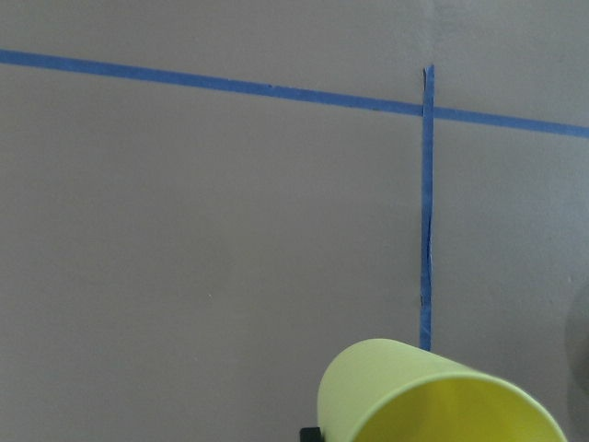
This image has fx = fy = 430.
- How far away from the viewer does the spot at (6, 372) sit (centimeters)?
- 28.4 cm
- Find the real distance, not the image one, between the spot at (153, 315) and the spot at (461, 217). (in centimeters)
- 25.9 cm
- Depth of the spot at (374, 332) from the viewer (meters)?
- 0.340 m
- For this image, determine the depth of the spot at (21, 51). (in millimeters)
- 302 mm
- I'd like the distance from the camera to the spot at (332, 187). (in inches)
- 13.5 in
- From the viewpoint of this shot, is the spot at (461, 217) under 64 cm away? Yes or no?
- Yes
